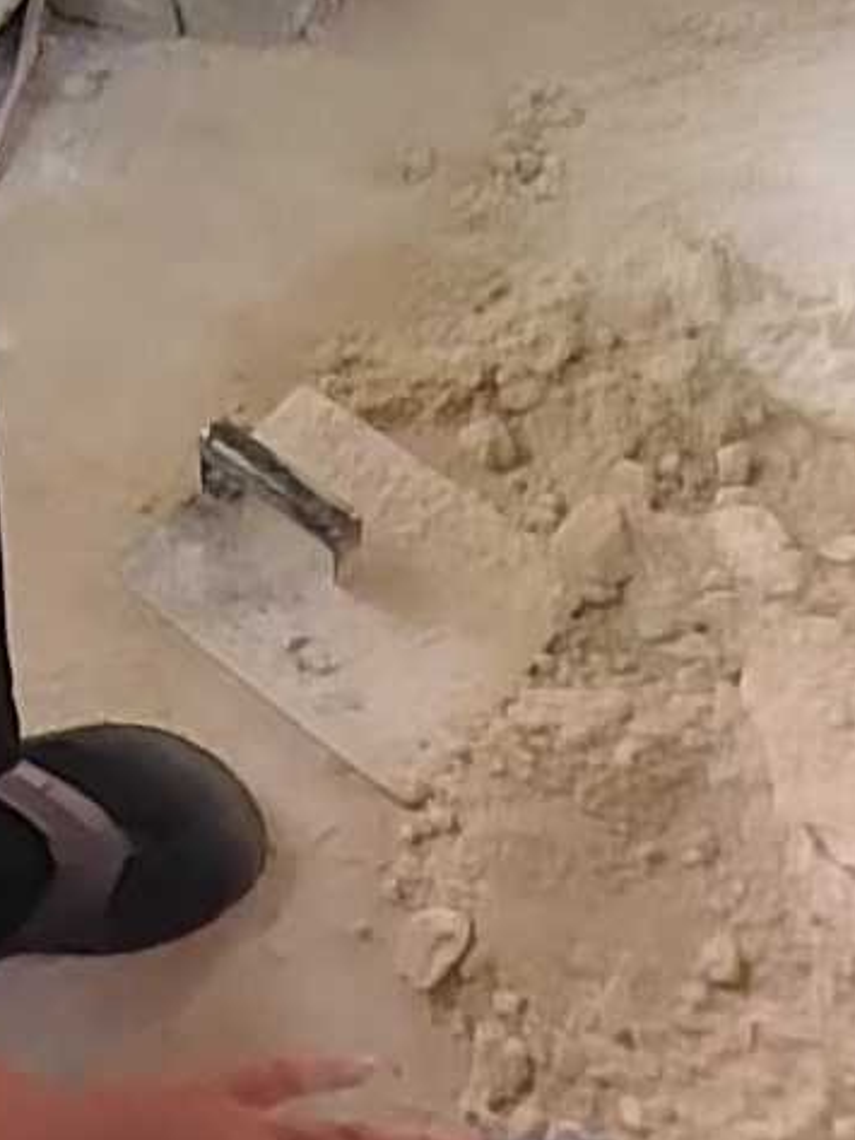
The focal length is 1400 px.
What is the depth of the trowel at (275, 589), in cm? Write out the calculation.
Endpoints: (197, 494), (487, 720)
Actual size ≈ 19.7 cm
Size in the image = √((487 − 197)² + (720 − 494)²) = 368 px
Distance = focal length × actual size / size in the image = 1400 × 19.7 / 368 = 74.9 cm
